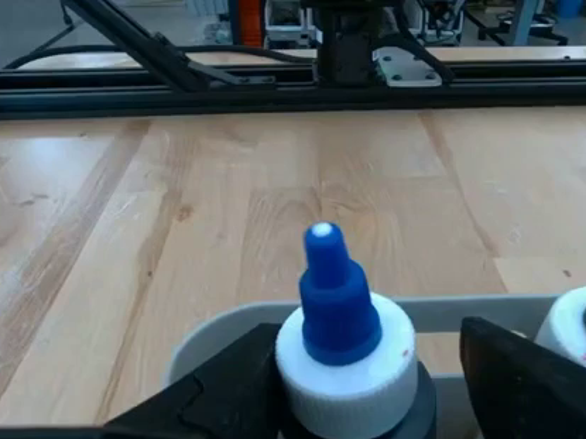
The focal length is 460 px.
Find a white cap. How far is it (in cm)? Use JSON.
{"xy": [349, 400], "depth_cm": 7.8}
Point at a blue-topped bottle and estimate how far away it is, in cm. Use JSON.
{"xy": [359, 429], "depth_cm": 8.3}
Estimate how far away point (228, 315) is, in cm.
12.2
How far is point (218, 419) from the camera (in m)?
0.061
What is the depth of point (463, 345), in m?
0.106
